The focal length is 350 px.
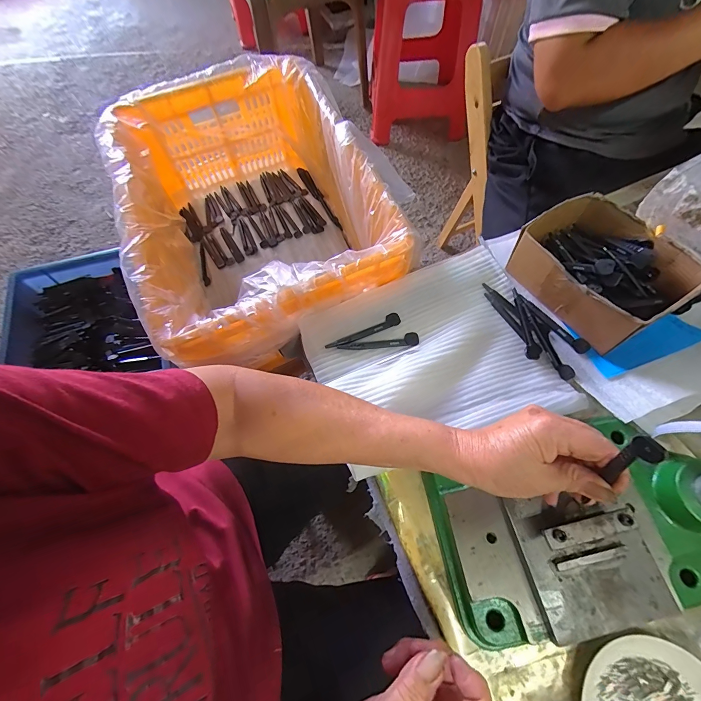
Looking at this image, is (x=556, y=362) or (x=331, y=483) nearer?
(x=556, y=362)

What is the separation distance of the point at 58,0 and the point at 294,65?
123.2cm

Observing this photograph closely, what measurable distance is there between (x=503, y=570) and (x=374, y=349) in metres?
0.24

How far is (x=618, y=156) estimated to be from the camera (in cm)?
59.5

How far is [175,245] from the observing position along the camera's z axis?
55.1cm

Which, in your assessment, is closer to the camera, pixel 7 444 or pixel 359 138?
pixel 7 444

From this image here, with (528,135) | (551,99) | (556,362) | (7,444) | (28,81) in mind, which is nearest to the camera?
(7,444)

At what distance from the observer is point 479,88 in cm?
65.2

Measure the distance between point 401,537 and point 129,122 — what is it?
2.263 ft

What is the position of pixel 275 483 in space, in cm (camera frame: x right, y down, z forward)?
(-9.4, 16.6, 43.3)

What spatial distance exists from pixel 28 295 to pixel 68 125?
1002mm

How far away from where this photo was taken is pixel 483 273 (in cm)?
45.5

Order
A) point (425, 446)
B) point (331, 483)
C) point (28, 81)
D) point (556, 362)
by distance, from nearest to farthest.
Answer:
point (425, 446) → point (556, 362) → point (331, 483) → point (28, 81)

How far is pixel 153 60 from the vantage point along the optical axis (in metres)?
1.35

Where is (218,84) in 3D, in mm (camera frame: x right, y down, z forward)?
(-217, -438, 573)

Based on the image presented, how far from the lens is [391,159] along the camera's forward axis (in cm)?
126.9

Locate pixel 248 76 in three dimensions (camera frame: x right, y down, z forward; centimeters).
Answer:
(-16.8, -45.2, 57.2)

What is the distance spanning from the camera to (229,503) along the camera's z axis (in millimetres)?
363

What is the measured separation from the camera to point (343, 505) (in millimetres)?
830

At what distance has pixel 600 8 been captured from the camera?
421 mm

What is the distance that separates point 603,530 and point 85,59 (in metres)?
1.94

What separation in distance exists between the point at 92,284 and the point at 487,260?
0.72 meters

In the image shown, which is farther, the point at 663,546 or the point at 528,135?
the point at 528,135
